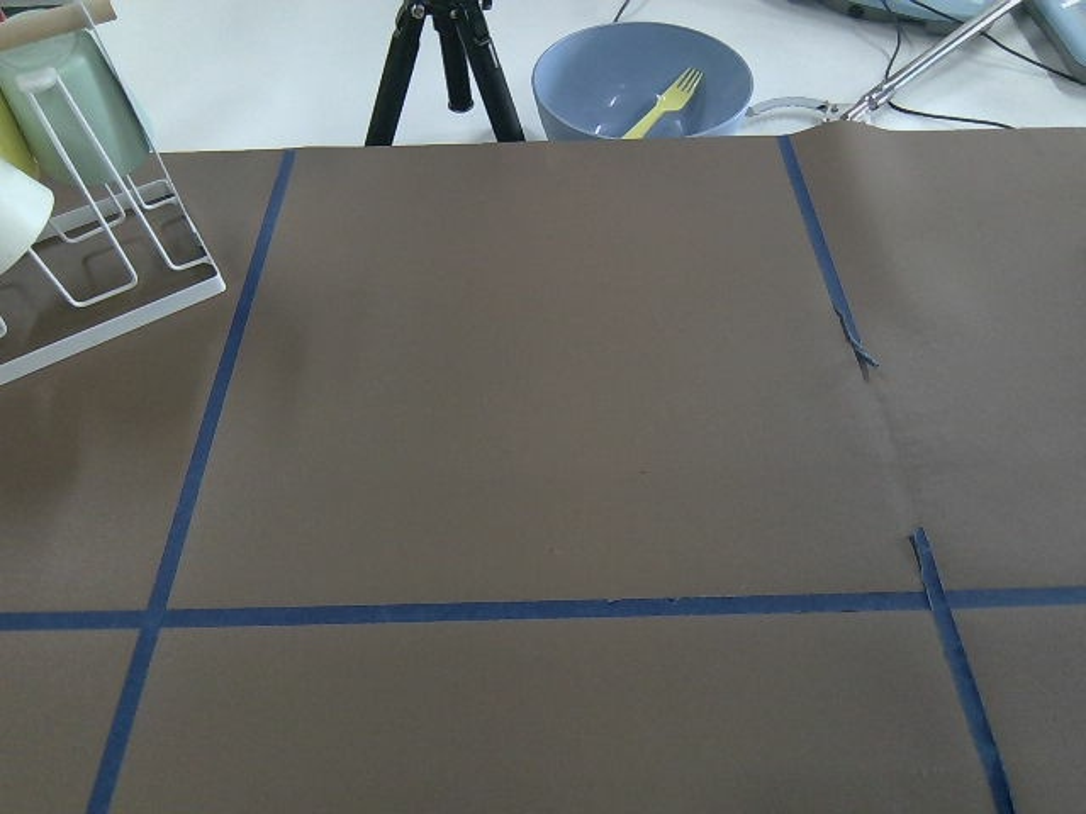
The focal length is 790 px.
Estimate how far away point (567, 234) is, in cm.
57.1
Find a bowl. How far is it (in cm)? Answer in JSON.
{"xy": [601, 77], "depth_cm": 75.6}
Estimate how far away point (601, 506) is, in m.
0.439
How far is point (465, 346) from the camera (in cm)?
51.1
